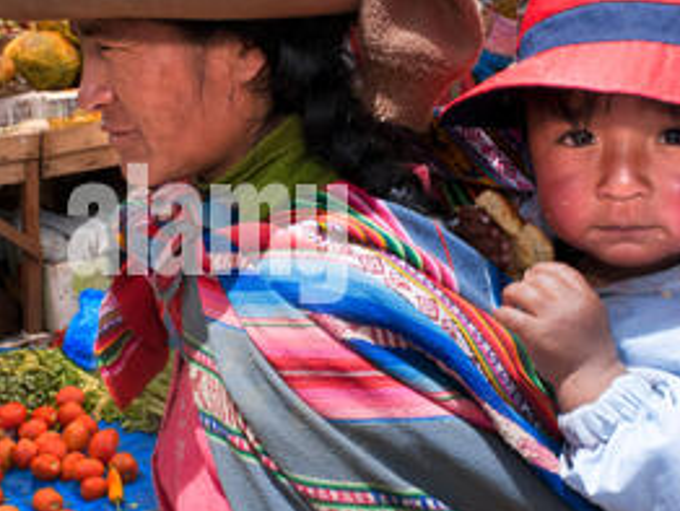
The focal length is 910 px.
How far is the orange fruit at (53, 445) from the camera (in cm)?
370.1
